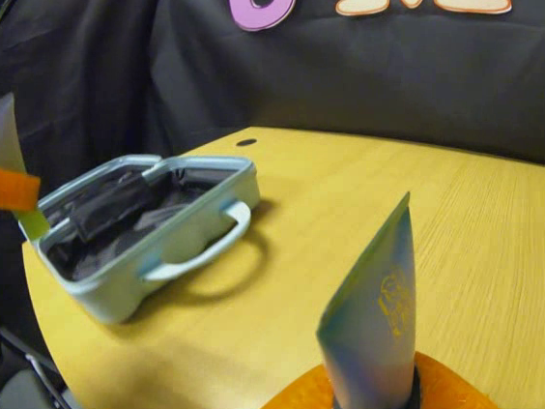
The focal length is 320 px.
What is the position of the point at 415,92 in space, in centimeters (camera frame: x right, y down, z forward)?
(28.7, -28.3, 57.5)

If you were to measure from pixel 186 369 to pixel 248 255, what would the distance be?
18.3 cm

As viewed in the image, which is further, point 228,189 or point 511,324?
point 228,189

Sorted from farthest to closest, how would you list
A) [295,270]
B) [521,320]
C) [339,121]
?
1. [339,121]
2. [295,270]
3. [521,320]

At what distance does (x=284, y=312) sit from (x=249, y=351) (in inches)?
2.30

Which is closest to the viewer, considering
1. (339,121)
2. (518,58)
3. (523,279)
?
(523,279)

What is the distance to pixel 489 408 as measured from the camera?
0.204ft

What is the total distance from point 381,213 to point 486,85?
15.42 inches

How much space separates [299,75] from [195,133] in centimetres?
51.4

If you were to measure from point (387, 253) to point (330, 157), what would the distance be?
57.2 centimetres

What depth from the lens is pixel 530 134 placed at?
0.45 metres

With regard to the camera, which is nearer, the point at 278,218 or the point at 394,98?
the point at 278,218

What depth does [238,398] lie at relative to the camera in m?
0.21

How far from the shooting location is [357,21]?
0.56 metres

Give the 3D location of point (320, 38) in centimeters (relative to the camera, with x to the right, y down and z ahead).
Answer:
(7.9, -45.2, 64.2)

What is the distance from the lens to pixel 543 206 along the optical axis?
1.097ft

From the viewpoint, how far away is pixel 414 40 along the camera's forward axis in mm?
512

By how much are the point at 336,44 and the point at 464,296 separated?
0.65 m

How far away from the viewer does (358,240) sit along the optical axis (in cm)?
37.0

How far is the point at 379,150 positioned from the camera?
631 mm

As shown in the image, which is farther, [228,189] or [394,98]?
[394,98]

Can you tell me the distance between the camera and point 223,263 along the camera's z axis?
385mm

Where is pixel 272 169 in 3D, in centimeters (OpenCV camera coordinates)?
(-0.3, -8.0, 63.1)
